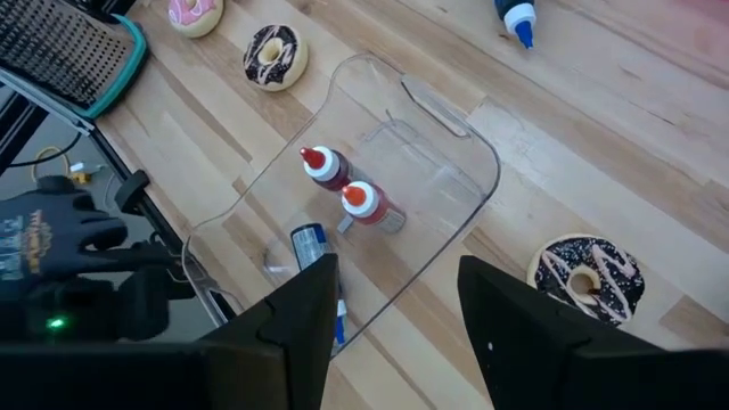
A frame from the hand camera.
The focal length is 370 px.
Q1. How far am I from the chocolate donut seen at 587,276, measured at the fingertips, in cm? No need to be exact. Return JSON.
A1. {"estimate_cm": 26}

